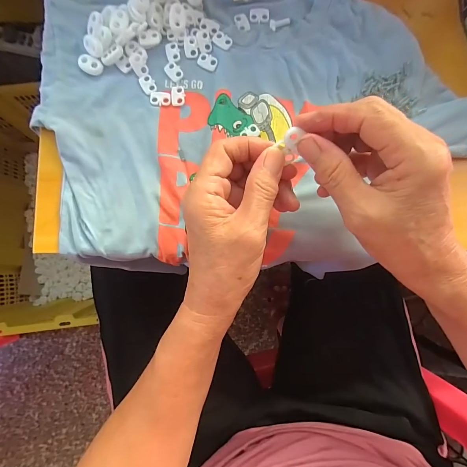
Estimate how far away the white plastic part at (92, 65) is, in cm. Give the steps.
Edges: (77, 59), (103, 70)
Real size ≈ 2.6 cm
Size in the image = √((103 − 77)² + (70 − 59)²) = 28 px
Focal length ≈ 290 px
Distance = focal length × real size ÷ size in the image = 290 × 2.6 ÷ 28 = 26.9 cm
